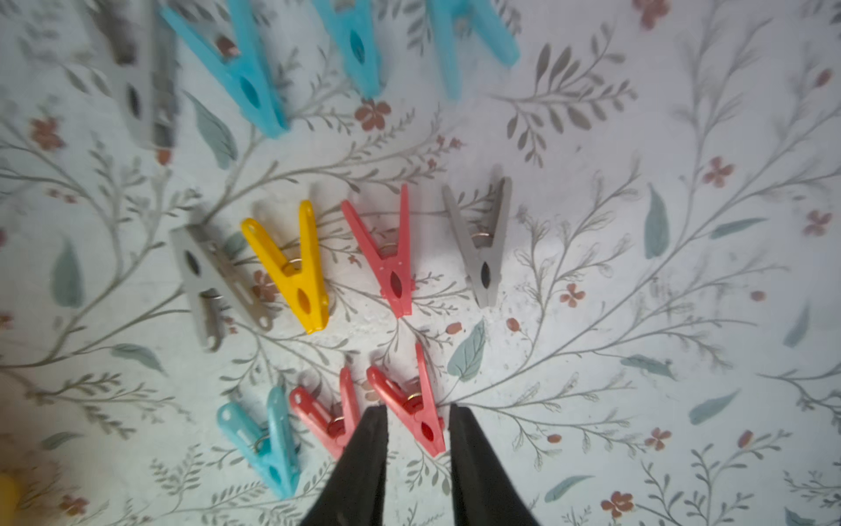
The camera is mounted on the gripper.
Your fingertips get to the end red peg near [425, 428] if you move the hand 4 millimetres to the right, 54 millimetres down and 37 millimetres forward.
